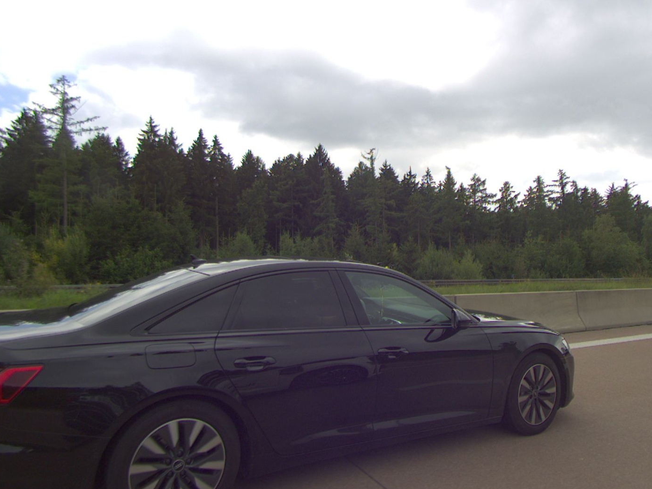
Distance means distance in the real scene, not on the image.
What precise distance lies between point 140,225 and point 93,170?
161 feet

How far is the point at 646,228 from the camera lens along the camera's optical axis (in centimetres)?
7658

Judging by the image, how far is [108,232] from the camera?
3803 cm

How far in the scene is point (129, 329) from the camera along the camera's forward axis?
3.07m

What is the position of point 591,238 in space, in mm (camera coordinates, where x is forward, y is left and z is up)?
(70288, -41742, 891)

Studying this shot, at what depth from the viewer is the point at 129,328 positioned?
3256mm

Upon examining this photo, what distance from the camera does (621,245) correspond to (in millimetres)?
66303

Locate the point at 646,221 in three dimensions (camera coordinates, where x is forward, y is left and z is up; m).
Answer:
(77.00, -55.47, 3.76)

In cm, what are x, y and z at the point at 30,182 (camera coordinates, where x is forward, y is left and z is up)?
(8083, 4960, 1004)

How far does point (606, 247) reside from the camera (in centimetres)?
6629

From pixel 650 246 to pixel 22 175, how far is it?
108 meters

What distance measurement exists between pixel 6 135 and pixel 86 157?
46.5 feet

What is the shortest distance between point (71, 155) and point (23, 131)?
24.7m

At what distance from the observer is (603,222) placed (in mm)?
68896

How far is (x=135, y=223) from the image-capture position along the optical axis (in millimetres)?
40256

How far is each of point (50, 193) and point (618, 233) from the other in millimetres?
82699

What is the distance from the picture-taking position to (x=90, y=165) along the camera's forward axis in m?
81.8
